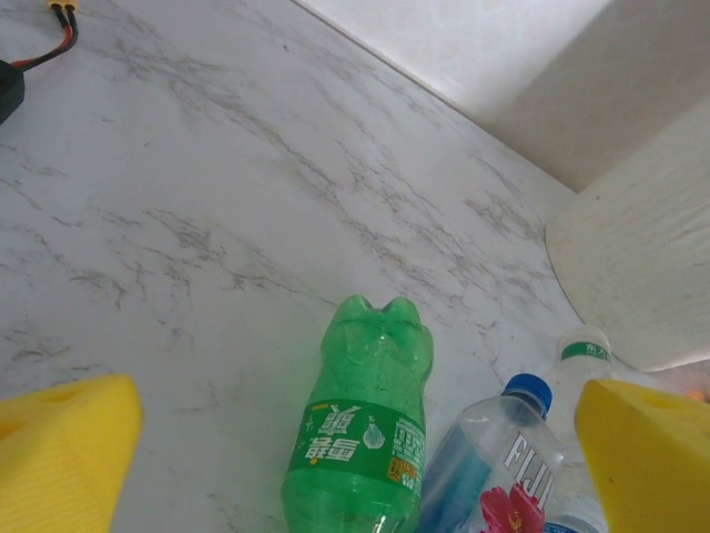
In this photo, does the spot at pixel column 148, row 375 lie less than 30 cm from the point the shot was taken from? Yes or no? yes
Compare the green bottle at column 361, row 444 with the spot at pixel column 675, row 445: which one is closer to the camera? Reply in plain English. Measured from the camera, the closer of the green bottle at column 361, row 444 and the spot at pixel column 675, row 445 is the spot at pixel column 675, row 445.
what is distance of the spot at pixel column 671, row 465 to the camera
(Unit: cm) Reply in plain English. As far as I can tell, the spot at pixel column 671, row 465 is 6.9 cm from the camera.
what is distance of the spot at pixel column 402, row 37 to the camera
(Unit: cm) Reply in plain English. The spot at pixel column 402, row 37 sits 49.3 cm from the camera.
